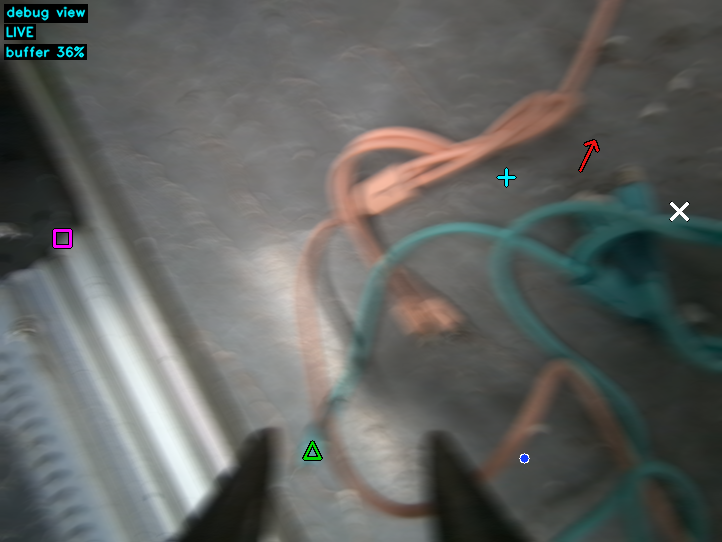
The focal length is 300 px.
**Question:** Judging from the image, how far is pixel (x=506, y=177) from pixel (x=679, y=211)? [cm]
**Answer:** 6.4 cm

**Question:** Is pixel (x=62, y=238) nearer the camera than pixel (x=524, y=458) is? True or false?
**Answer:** false

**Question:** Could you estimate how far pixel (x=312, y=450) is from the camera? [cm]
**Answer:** 14.0 cm

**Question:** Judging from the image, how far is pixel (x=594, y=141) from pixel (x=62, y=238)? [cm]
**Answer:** 27.7 cm

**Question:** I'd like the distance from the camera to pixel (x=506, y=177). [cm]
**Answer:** 13.0 cm

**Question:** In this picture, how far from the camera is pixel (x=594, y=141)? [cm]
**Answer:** 12.4 cm

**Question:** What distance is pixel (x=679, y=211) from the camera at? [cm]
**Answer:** 11.9 cm

